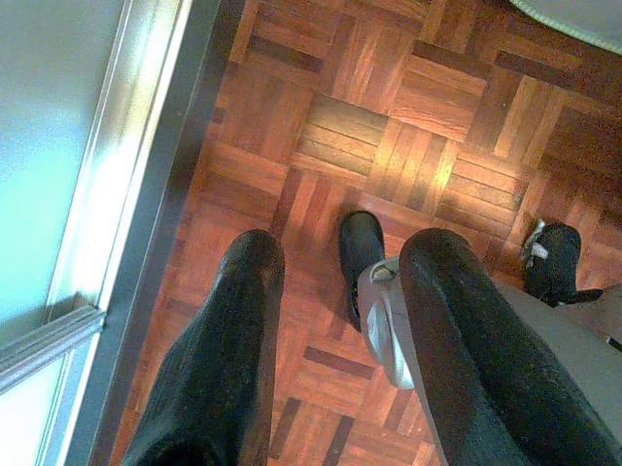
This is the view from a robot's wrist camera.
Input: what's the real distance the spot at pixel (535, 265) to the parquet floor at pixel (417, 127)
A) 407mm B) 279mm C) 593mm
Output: B)
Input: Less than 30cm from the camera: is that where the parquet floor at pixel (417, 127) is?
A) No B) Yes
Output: A)
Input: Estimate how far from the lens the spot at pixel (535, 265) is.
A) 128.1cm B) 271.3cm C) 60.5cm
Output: C)
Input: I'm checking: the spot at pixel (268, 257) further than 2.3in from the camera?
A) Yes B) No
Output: A)
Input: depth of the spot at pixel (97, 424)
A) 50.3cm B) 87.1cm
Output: A)
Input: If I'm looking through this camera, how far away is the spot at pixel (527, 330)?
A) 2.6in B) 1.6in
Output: A)
